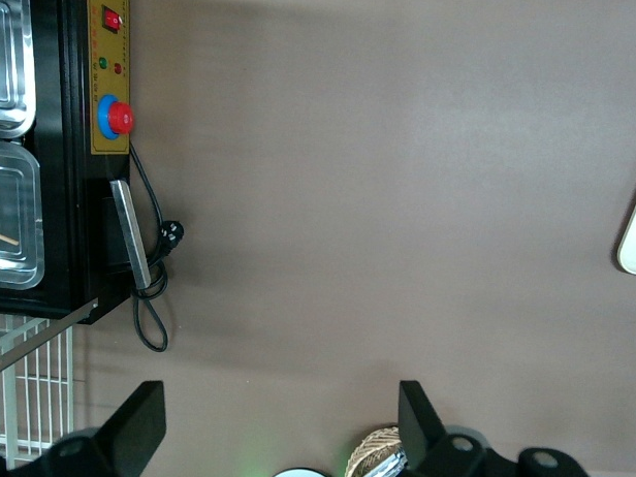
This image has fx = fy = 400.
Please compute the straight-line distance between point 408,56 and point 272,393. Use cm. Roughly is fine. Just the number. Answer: 57
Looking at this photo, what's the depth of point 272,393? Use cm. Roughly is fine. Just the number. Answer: 68
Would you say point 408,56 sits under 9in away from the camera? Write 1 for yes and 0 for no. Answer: 0
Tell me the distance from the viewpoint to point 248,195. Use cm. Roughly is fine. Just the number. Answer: 60
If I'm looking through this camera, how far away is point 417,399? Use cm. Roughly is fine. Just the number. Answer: 12
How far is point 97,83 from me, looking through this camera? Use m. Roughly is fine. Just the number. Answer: 0.49
